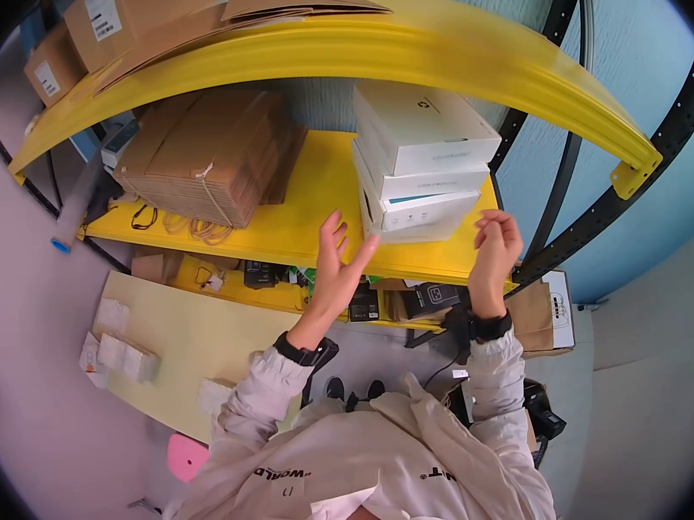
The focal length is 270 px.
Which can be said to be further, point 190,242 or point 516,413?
point 190,242

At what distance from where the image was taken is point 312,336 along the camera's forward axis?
14.60 inches

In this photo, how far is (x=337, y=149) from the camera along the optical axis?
0.665 m

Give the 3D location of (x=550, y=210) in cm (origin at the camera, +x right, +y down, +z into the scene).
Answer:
(39.0, -9.4, 39.6)

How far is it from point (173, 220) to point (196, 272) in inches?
20.86

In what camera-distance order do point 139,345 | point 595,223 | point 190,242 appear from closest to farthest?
point 595,223, point 190,242, point 139,345

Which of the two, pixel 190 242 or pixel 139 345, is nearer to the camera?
pixel 190 242

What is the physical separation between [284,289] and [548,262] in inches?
34.40

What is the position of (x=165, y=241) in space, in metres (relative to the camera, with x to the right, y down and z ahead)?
(-0.452, -0.046, 0.548)

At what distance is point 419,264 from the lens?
0.533 m

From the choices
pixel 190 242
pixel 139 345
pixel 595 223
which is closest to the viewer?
pixel 595 223

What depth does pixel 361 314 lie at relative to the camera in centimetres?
88.9

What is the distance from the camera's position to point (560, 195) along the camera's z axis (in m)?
0.374

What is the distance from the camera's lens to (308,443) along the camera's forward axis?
0.301 m

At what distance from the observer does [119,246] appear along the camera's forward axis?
83.8 cm

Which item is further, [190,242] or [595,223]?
[190,242]

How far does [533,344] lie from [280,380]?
1.204 m

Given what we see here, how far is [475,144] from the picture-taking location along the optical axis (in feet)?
1.025

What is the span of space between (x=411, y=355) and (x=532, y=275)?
1.149 metres

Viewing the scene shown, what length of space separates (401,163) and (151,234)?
0.623m

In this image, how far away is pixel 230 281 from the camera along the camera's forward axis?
99.8 centimetres

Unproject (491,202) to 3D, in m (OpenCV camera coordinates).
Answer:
(0.368, -0.147, 0.595)

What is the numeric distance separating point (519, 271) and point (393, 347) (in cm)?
113.3
